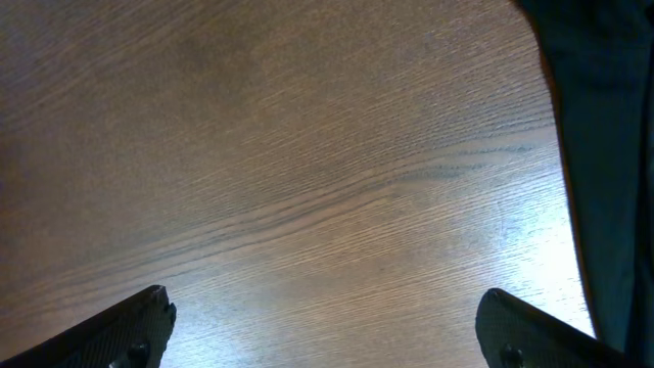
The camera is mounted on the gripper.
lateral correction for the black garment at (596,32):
right
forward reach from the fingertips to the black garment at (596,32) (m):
0.145
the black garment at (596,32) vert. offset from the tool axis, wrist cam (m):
0.071 up
